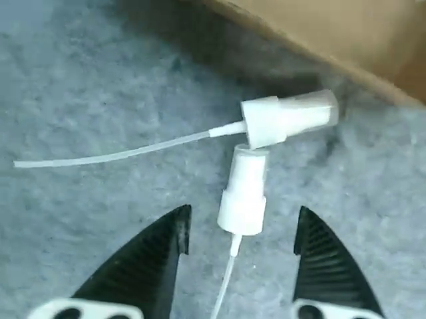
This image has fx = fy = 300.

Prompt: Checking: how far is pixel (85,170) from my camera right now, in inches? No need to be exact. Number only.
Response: 6

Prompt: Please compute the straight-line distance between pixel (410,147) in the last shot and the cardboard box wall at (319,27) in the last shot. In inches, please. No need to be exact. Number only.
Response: 3

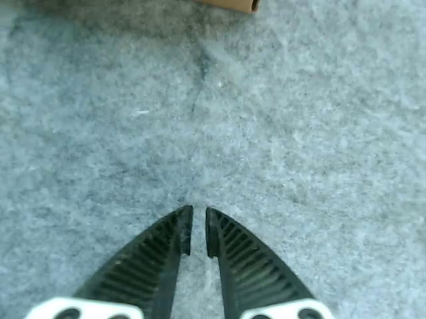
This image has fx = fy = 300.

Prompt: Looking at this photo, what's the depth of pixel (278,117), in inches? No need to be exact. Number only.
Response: 6

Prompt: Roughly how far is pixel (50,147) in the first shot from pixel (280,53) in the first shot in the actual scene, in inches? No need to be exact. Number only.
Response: 5

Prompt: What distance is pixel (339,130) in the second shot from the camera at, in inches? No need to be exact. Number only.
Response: 6

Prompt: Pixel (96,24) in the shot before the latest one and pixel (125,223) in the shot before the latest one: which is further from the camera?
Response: pixel (125,223) in the shot before the latest one

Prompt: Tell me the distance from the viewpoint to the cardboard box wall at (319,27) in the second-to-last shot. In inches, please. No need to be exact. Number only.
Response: 6

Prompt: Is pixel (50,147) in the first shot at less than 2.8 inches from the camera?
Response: nope

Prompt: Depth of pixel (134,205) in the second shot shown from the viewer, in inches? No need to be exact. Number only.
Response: 5

